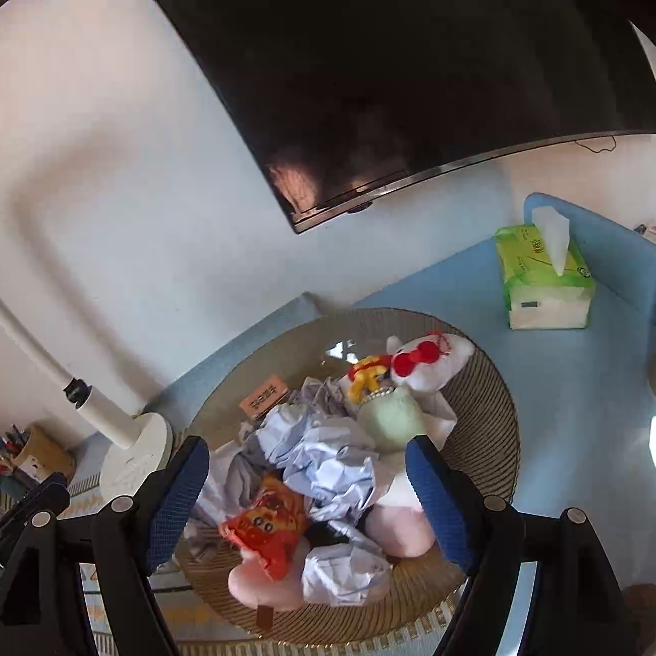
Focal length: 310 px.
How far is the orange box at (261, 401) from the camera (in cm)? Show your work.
Physical size ≈ 4.3 cm
Edge pixels: (245, 415), (284, 382)
Apparent size = √((284 − 245)² + (415 − 382)²) = 51 px
Depth = focal length × physical size ÷ apparent size = 310 × 4.3 ÷ 51 = 26.1 cm
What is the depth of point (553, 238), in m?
0.201
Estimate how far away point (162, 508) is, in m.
0.070
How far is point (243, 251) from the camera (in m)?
0.353
